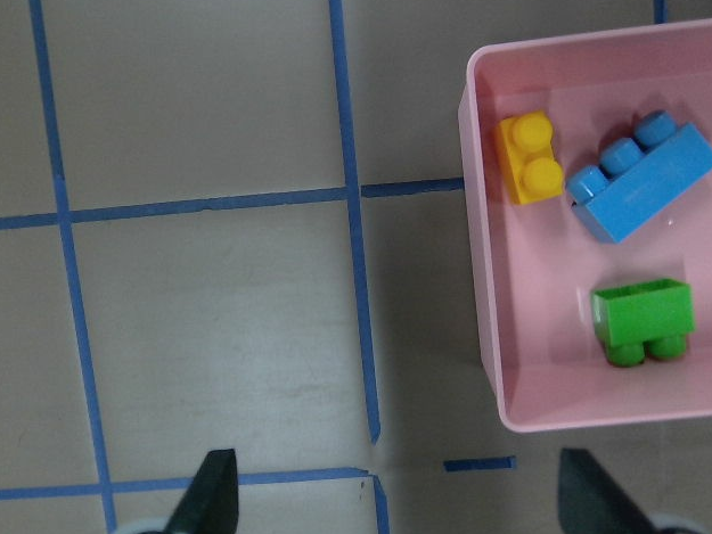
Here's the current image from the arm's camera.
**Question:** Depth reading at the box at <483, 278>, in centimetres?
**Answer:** 35.7 centimeters

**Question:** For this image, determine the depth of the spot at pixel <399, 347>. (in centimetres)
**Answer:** 43.9 centimeters

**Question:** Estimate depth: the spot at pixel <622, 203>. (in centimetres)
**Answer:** 38.4 centimeters

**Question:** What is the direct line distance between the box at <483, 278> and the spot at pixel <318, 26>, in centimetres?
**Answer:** 23.5 centimeters

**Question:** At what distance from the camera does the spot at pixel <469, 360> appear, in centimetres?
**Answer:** 43.8 centimeters

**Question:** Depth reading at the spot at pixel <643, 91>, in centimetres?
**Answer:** 40.7 centimeters

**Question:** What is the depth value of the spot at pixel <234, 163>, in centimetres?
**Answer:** 42.9 centimeters

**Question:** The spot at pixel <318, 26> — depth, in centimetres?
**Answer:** 41.4 centimeters

